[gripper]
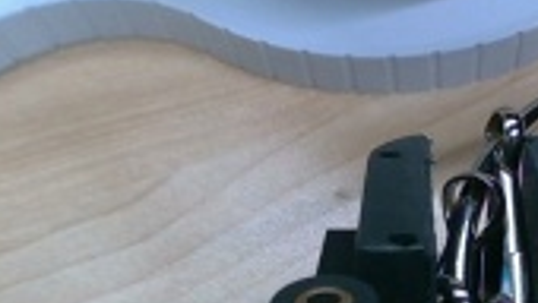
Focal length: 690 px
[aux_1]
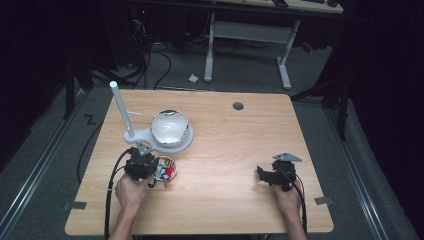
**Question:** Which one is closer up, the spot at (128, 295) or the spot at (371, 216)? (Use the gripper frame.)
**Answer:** The nearer one is the spot at (371, 216).

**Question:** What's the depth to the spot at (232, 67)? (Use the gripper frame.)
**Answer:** I'd say 17.9 cm.

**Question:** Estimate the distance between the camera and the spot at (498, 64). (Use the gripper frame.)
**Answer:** Somewhere near 15.8 cm.

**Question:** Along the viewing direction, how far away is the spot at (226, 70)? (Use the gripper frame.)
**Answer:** Its depth is about 17.9 cm.

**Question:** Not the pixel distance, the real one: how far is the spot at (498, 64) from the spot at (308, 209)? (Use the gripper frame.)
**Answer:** The distance is about 5.7 cm.

